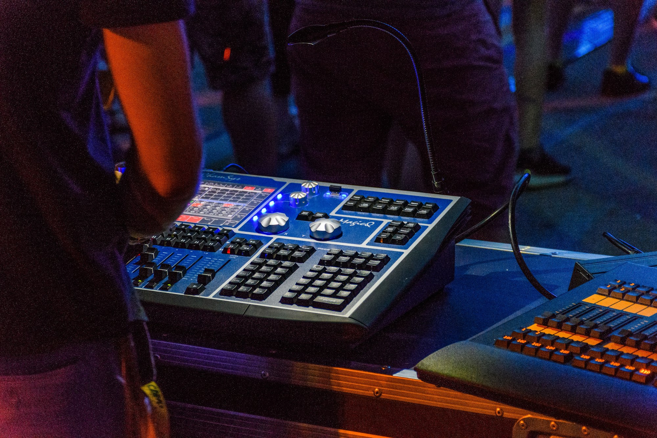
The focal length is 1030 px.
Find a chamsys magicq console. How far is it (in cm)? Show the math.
Location: (297, 257)
Edges: (129, 273), (452, 246)
Apparent span = √((452 − 129)² + (273 − 246)²) = 324 px
Physical span ≈ 45.3 cm
Distance from the camera = focal length × physical span / apparent span = 1030 × 45.3 / 324 = 144.0 cm
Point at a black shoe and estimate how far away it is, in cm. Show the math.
Location: (542, 169)
Edges: (517, 158), (569, 180)
Apparent span = √((569 − 517)² + (180 − 158)²) = 56 px
Physical span ≈ 20.4 cm
Distance from the camera = focal length × physical span / apparent span = 1030 × 20.4 / 56 = 375.2 cm
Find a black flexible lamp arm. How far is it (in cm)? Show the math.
Location: (337, 28)
Edges: (335, 24), (445, 192)
Apparent span = √((445 − 335)² + (192 − 24)²) = 201 px
Physical span ≈ 31.2 cm
Distance from the camera = focal length × physical span / apparent span = 1030 × 31.2 / 201 = 159.9 cm
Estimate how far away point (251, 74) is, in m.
2.929
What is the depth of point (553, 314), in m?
1.281
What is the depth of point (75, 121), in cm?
114.9
